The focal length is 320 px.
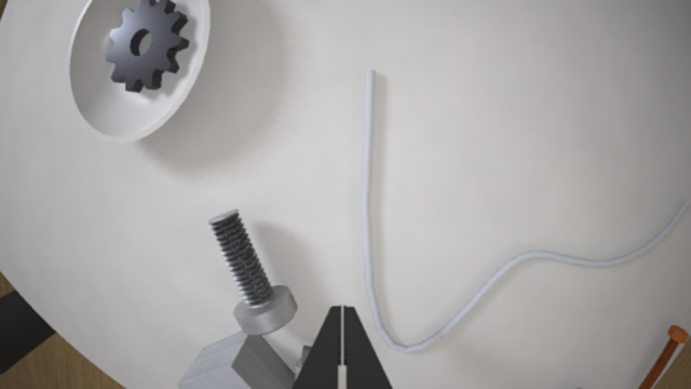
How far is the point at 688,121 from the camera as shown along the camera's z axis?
12.8cm

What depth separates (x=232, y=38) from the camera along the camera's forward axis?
138 millimetres

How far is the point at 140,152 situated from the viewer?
0.497 ft

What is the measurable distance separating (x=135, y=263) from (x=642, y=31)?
0.34 m

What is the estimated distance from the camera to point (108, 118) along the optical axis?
0.444 feet

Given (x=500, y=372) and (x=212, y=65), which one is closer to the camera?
(x=212, y=65)

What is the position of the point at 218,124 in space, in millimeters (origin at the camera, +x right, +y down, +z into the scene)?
(-61, -34, 147)

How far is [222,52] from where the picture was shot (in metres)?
0.14

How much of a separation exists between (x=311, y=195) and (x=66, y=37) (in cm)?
19.8

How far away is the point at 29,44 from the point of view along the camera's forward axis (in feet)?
0.46

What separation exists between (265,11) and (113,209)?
140mm

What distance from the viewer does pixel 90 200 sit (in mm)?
159

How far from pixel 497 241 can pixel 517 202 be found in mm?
22

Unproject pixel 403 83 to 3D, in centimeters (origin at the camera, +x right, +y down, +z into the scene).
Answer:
(2.6, -5.0, 13.9)

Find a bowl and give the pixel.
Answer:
[110, 98]

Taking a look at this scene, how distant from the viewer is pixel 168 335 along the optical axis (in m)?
0.17

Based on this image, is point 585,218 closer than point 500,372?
Yes

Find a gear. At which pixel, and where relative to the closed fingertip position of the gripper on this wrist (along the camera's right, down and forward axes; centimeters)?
(159, 49), offset (-8.8, -11.7, -0.1)

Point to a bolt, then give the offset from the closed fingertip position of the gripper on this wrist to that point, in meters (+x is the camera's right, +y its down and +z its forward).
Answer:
(252, 280), offset (-0.041, -0.009, 0.010)
